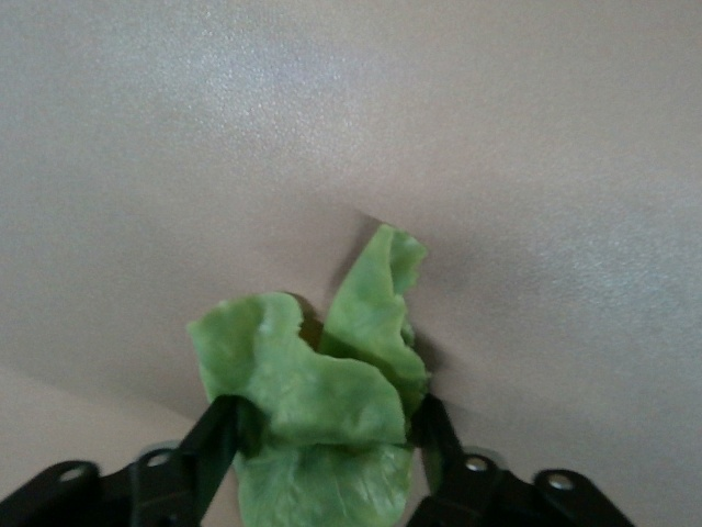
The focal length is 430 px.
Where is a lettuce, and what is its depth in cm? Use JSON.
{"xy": [325, 460], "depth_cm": 13.0}
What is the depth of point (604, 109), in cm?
12.3
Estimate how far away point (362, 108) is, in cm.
12.9
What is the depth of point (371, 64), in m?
0.126
